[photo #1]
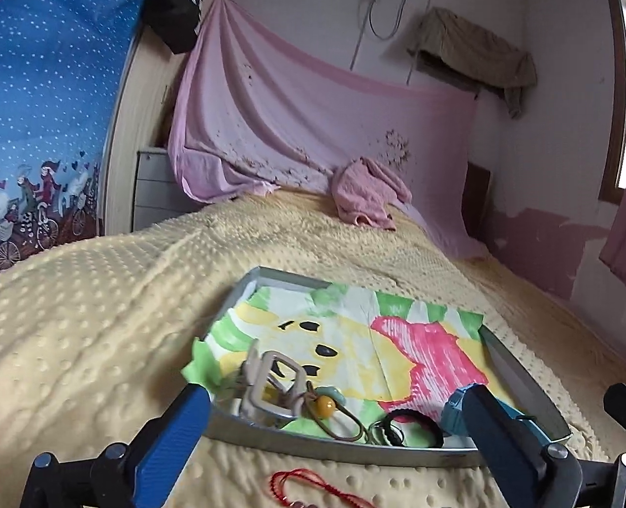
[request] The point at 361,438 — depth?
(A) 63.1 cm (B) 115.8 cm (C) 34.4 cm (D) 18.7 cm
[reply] D
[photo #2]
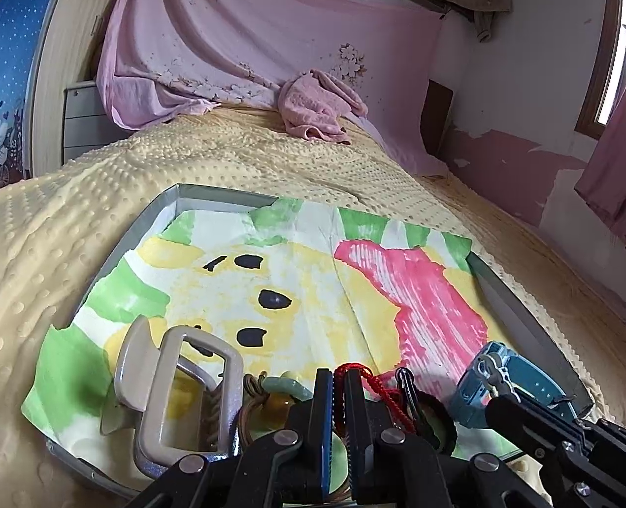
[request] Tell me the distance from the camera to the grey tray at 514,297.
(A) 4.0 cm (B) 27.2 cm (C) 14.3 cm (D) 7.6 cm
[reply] B
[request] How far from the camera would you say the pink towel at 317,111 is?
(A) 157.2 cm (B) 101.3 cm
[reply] B
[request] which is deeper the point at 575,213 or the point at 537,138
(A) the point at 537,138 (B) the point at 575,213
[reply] A
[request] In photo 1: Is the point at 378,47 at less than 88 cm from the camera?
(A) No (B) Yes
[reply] A
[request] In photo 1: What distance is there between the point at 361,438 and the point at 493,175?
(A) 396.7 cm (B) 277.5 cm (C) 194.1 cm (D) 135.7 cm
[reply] C
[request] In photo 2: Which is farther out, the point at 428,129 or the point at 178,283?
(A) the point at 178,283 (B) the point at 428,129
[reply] B
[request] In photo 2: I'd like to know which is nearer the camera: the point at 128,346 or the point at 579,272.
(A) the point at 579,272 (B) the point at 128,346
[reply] B
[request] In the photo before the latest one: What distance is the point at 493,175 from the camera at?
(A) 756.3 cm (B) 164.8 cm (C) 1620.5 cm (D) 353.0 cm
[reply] B
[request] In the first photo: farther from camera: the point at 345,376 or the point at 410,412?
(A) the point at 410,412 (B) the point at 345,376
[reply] B
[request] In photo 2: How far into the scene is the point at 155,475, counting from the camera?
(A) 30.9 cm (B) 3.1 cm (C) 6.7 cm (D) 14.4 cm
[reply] C
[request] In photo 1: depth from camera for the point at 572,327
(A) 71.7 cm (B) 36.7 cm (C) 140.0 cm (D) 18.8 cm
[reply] A
